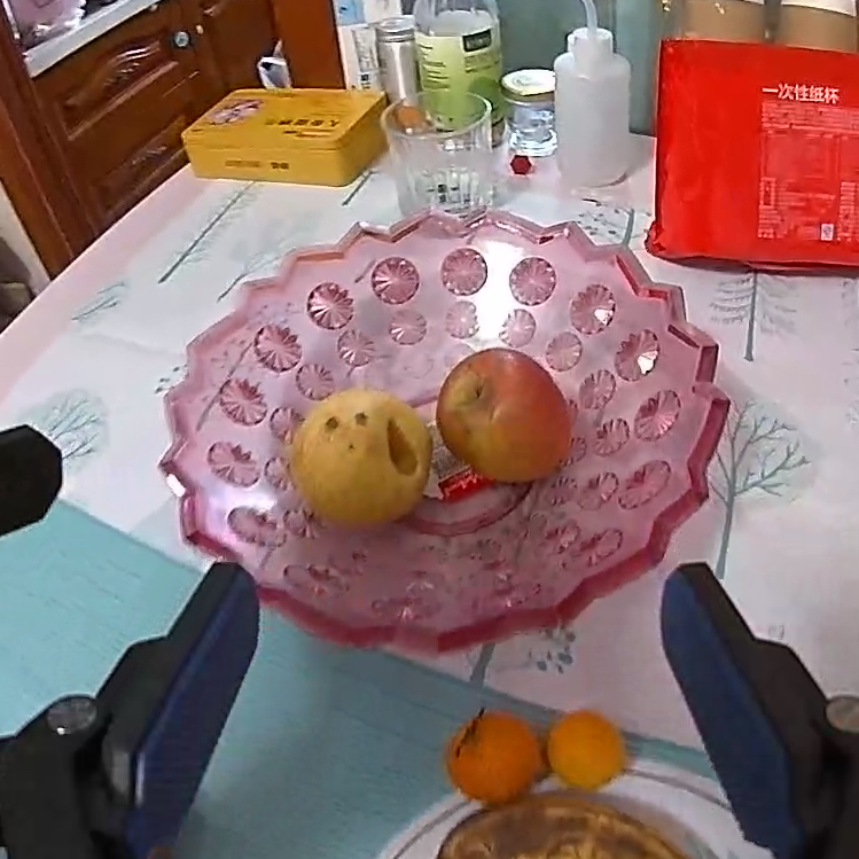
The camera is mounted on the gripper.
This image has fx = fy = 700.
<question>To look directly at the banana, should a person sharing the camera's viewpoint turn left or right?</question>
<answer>right</answer>
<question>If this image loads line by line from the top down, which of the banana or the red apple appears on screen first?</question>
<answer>the red apple</answer>
